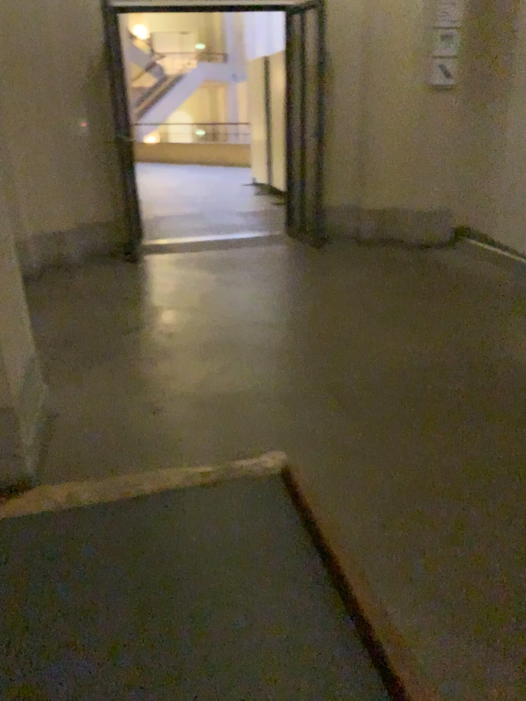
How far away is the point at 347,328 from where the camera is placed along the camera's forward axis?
3637 mm

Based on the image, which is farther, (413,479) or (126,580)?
(413,479)

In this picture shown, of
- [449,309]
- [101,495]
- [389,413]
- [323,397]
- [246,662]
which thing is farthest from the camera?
[449,309]

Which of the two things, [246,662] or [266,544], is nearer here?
[246,662]

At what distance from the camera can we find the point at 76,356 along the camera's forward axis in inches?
130

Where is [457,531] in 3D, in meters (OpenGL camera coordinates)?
(0.63, -0.61, -1.90)

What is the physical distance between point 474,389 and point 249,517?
1445 mm

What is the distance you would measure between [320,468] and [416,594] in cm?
67

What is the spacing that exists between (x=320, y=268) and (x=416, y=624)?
3649 mm

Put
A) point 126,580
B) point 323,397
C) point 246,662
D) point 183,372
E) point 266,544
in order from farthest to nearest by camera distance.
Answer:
point 183,372
point 323,397
point 266,544
point 126,580
point 246,662

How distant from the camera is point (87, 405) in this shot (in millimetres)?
2775

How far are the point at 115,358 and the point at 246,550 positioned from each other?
178cm

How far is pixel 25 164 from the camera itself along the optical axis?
15.7 feet

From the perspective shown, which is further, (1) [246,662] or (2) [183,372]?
(2) [183,372]

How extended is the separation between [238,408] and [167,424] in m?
0.34

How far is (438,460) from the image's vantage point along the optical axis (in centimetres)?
229

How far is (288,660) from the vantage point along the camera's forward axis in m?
1.36

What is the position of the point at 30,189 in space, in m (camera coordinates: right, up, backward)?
(-1.94, 1.29, -4.91)

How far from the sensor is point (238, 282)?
182 inches

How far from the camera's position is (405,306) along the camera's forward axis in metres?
3.99

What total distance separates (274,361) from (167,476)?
1.18m

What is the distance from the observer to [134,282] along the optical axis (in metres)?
4.72

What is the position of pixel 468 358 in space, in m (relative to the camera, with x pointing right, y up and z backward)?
(1.11, -0.09, -3.17)
